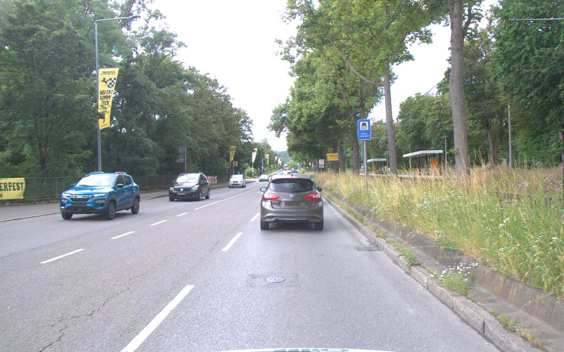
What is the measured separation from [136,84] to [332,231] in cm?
2520

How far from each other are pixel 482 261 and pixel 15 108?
27.5 m

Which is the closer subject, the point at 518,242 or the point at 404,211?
the point at 518,242

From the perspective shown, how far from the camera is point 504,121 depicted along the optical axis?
40610 millimetres

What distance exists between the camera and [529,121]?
3399cm

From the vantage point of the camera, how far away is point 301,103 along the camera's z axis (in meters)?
37.9

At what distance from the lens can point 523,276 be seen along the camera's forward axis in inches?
200

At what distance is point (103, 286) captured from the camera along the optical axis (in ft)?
21.1

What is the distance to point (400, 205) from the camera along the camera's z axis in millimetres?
11052

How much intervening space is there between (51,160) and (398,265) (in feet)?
71.3

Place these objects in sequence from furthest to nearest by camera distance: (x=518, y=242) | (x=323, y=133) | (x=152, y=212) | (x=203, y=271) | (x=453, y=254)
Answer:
(x=323, y=133) → (x=152, y=212) → (x=203, y=271) → (x=453, y=254) → (x=518, y=242)

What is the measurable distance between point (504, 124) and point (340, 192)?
23.9m

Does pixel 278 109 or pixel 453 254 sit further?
pixel 278 109

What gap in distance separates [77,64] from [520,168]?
32.0 m

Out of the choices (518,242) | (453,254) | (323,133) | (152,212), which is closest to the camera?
(518,242)

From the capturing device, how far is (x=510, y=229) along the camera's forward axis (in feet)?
18.4

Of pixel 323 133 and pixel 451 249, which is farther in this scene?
pixel 323 133

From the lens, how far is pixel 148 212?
18.7 meters

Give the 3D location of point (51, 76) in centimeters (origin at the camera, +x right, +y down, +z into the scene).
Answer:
(-1234, -487, 2494)

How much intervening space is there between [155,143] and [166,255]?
26.7m

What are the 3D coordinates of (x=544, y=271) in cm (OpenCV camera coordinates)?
(255, 93, 469)

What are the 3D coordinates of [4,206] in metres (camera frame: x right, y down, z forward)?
(-12.42, 1.38, 20.88)

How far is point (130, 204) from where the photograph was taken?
17.1 metres
